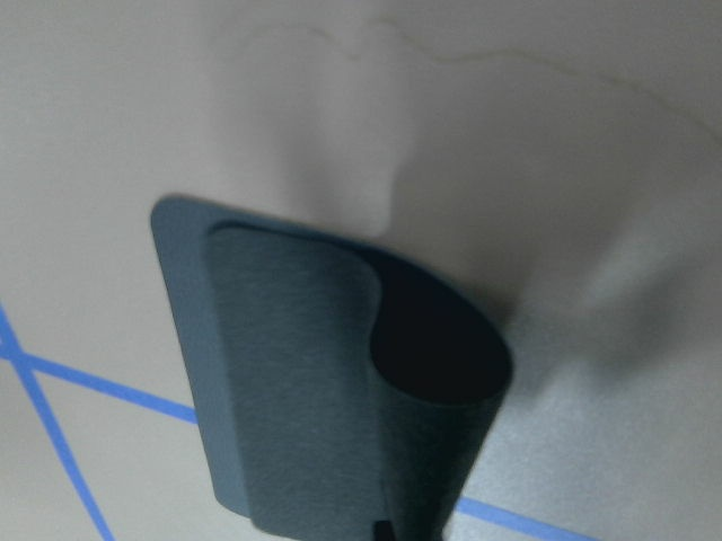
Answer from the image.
[request] In terms of depth, which comes first from the camera: the surface at (405, 117) or the surface at (44, 374)?
[reply] The surface at (405, 117)
[request] Say which is nearer to the lens: the surface at (297, 438) or the surface at (231, 170).
[reply] The surface at (231, 170)
[request] How far apart, point to point, are the surface at (405, 117) and the surface at (107, 464)?
[reply] 0.223 metres
